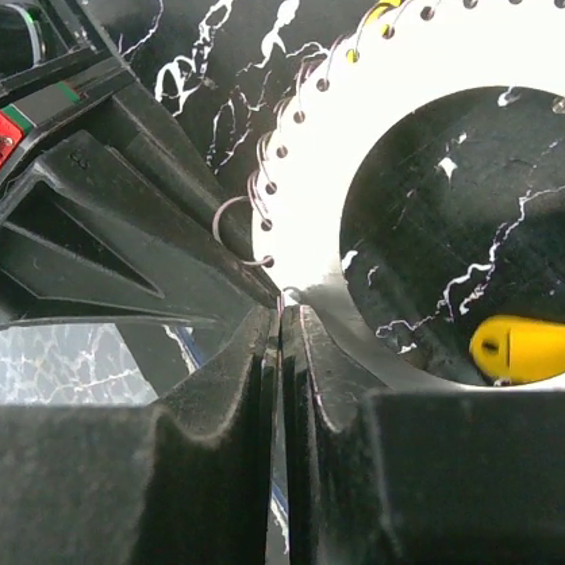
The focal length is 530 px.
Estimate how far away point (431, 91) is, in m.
0.144
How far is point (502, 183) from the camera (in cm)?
17.9
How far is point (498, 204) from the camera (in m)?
0.181
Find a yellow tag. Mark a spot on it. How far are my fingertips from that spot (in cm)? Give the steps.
Where the fingertips would meet: at (265, 305), depth ~ 14.9 cm
Yellow tag: at (514, 349), depth ~ 17.1 cm
Ahead = object depth - fingertip depth = 17.1 - 14.9 = 2.2 cm
Right of the fingertips ~ 7.9 cm
Down from the fingertips ~ 1.7 cm
Distance = sqrt(ahead**2 + right**2 + down**2) = sqrt(2.2**2 + 7.9**2 + 1.7**2) = 8.4 cm
